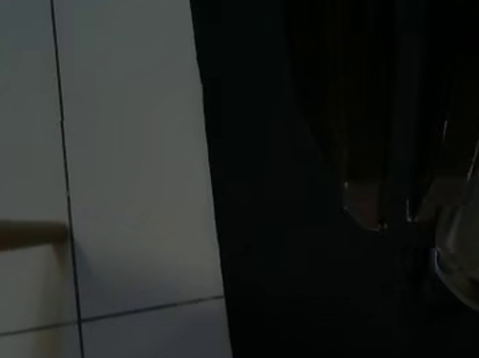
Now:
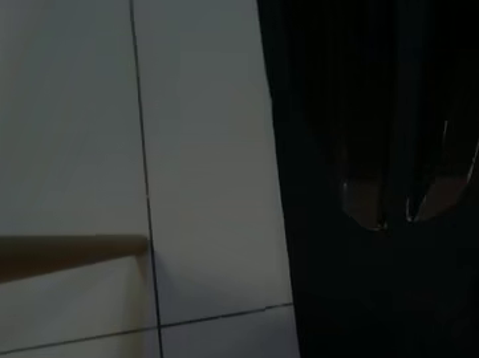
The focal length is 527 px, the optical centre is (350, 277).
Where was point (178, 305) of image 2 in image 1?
[99, 297]
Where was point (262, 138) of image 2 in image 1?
[191, 122]
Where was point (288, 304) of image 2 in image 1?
[219, 297]
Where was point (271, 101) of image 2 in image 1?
[201, 84]
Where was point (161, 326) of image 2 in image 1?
[81, 321]
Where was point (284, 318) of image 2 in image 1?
[215, 311]
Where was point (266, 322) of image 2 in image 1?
[194, 315]
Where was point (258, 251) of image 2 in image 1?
[186, 240]
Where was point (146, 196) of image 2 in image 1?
[66, 182]
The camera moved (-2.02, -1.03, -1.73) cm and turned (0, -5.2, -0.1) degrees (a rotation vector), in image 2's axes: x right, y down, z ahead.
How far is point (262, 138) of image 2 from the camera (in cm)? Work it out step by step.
Same point in image 1: (191, 122)
Lens distortion: small
With the camera's turn undone = (191, 122) rotated by (0, 5.2, 0.1) degrees = (242, 125)
Shift in x = 242 - 262 = -20 px
Pixels from centre = 242 - 350 = -108 px
Depth = (focal length * move right - pixels from centre * move ahead) / shift = (527 * (-2.02) - (-108) * (-1.73)) / (-20) = (-1064.54 - 186.84) / (-20) = -1251.38 / (-20) = 62.6 cm
